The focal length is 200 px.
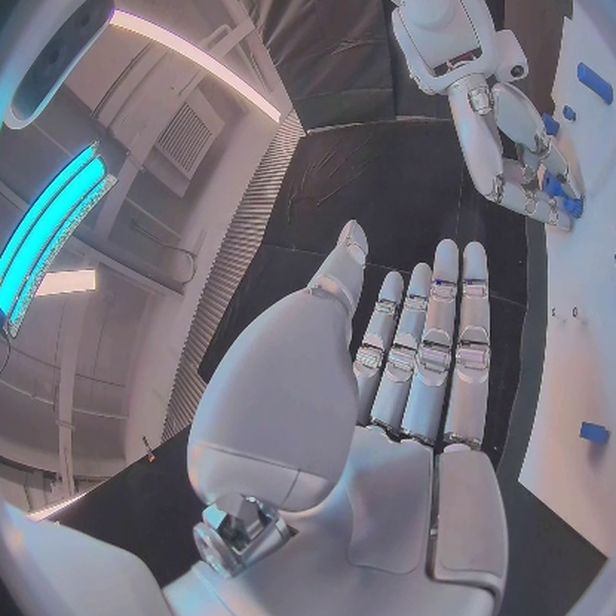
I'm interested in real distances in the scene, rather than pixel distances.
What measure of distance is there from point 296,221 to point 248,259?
0.411 metres

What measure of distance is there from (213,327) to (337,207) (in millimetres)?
1020

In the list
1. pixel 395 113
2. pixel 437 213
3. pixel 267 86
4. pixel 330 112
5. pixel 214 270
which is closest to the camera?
pixel 437 213

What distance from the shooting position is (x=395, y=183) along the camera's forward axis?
826mm

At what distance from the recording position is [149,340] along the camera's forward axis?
1.619m

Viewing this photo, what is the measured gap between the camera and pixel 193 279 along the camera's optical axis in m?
1.617

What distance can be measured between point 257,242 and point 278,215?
0.708 feet

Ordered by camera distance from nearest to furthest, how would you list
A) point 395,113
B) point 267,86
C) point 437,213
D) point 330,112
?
1. point 437,213
2. point 395,113
3. point 330,112
4. point 267,86

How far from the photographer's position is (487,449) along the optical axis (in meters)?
0.409

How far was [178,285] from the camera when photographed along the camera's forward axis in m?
1.665

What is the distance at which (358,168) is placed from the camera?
0.967 metres

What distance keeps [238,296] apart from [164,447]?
29.93 inches

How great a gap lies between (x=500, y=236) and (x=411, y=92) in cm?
86.6

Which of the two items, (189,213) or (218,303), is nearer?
(218,303)

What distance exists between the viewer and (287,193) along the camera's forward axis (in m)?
1.220

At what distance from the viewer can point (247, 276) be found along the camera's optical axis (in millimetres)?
1192

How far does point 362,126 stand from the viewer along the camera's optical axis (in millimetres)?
1046

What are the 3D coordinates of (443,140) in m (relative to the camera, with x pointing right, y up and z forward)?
(0.673, 0.693, 0.743)

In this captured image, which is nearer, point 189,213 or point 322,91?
point 322,91

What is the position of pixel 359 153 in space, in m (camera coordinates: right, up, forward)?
(0.283, 0.704, 0.991)

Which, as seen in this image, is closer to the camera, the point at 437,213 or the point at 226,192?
the point at 437,213

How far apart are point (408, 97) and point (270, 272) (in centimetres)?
118.3

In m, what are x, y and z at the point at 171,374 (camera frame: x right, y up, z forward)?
(-1.143, -0.439, 1.442)
